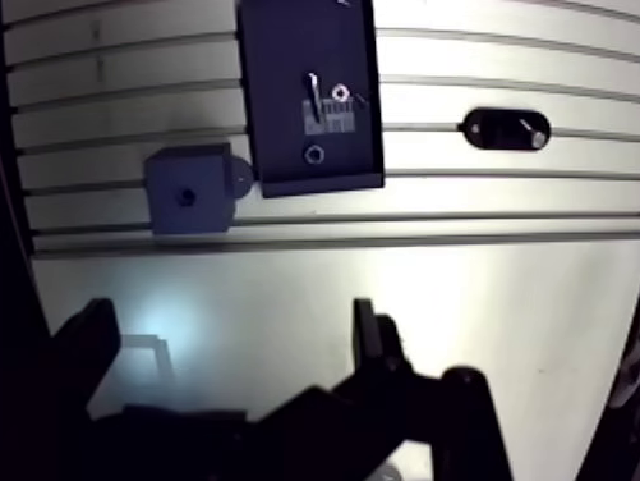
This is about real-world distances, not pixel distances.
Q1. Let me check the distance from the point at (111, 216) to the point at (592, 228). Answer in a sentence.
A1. The point at (111, 216) and the point at (592, 228) are 23 in apart.

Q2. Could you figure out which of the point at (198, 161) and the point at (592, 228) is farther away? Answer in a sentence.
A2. Comparing how far the point at (198, 161) and the point at (592, 228) are from the camera, the farther is the point at (592, 228).

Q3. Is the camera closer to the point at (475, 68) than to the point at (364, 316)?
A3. no

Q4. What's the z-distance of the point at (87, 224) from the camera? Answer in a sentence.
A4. Along the camera's viewing axis, the point at (87, 224) is 21 in out.

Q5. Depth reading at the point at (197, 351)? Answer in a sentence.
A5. The distance between the lens and the point at (197, 351) is 22 in.

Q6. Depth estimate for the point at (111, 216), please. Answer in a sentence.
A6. From the viewpoint of this photo, the point at (111, 216) is 20 in away.

